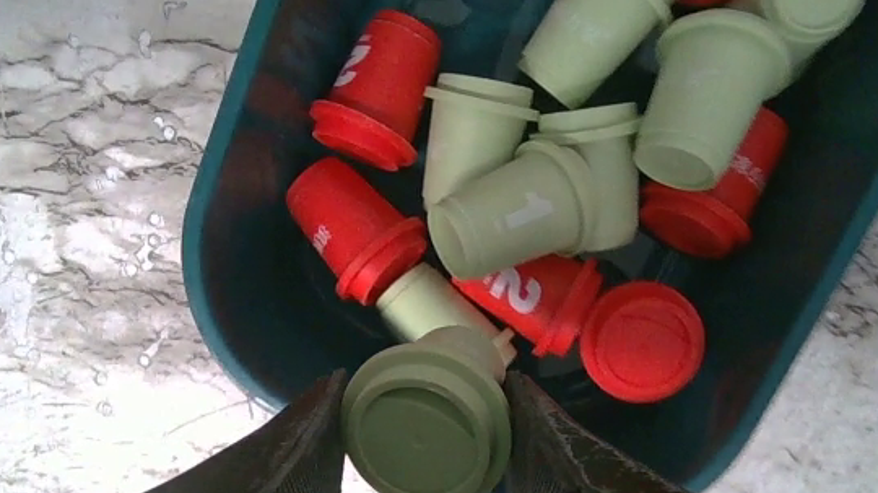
- The dark teal storage basket at (273, 321) is where the green-lidded white cup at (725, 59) has to end up. Which way does it move, left or right?
= left
- Does the green-lidded white cup measure narrower than 60 millimetres?
= yes
- On screen, relative to the green-lidded white cup, is the dark teal storage basket at (273, 321) up or down?
= down
